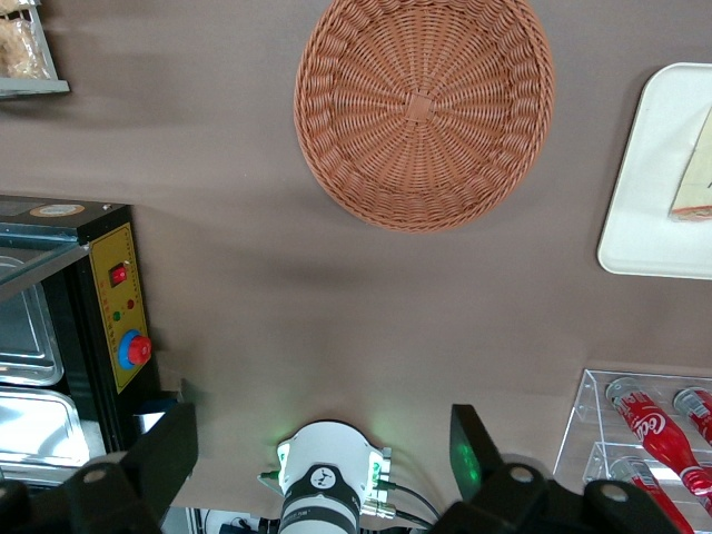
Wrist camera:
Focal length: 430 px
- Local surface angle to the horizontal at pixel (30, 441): 2 deg
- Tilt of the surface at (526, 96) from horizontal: 61 deg
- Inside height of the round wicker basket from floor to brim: 0.046 m
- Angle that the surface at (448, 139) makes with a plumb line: 89 deg
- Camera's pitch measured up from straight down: 23 deg
